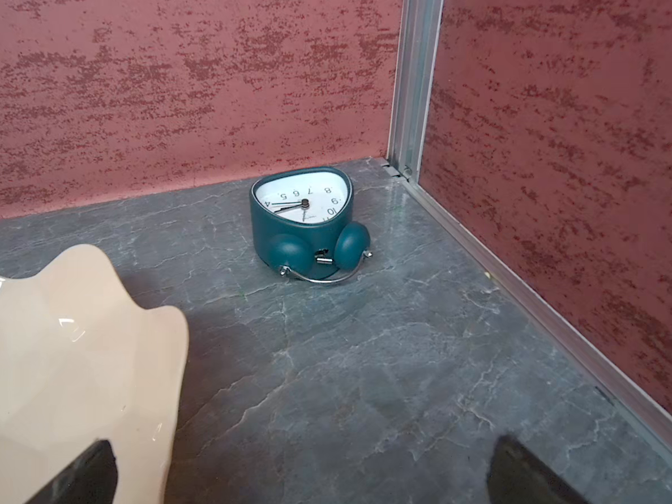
Say how much deeper point [443, 7] sits than point [607, 41].
Answer:
14.4 cm
Say how much deeper point [234, 73] sits than point [658, 387].
Answer:
11.2 cm
Say how much deeper point [437, 133] sits than point [551, 239].
Answer:
12.1 cm
Compute the depth of point [517, 340] in camera coordinates.
Answer:
27.2 cm
I want to know how far point [234, 73] is from point [607, 41].
Answer:
32.6 cm
Using depth, how far is point [517, 340] from point [443, 7]?
Answer:
34.0 cm
